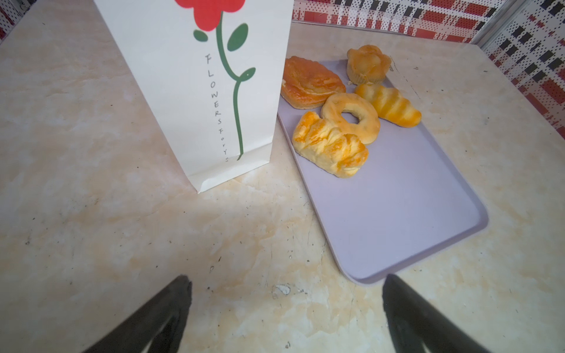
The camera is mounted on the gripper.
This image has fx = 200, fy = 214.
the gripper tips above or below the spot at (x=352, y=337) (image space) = above
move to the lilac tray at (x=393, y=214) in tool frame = right 15.8 cm, then down 9.0 cm, then forward 17.1 cm
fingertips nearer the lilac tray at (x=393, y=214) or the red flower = the red flower
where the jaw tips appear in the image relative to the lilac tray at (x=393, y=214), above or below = below
